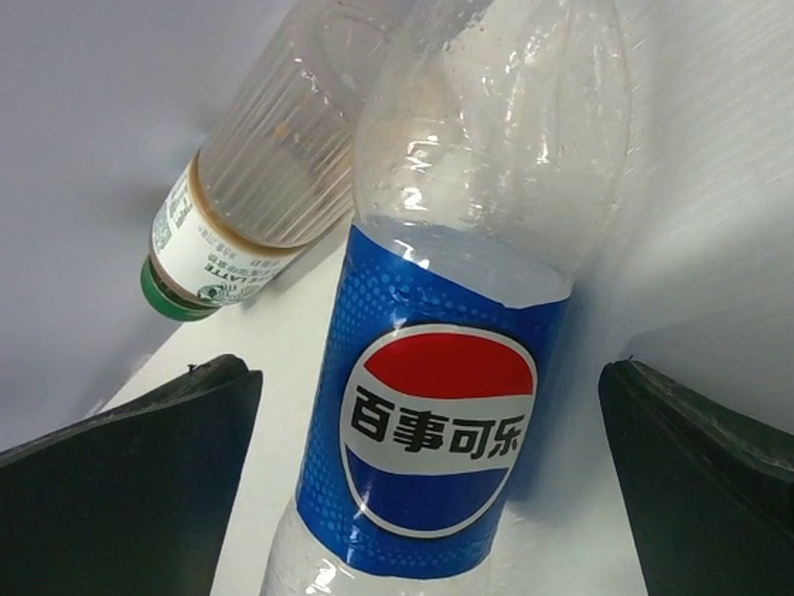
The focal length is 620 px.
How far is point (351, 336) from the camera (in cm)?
13.1
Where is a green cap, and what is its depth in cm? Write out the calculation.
Pixel: (181, 309)
Edges: (140, 275), (201, 319)
Span in pixels = √((201 − 140)² + (319 − 275)²) = 75 px
Real span ≈ 2.9 cm
Distance = focal length × real span ÷ span in pixels = 620 × 2.9 ÷ 75 = 24.0 cm
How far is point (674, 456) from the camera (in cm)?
10.6
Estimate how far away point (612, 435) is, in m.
0.142
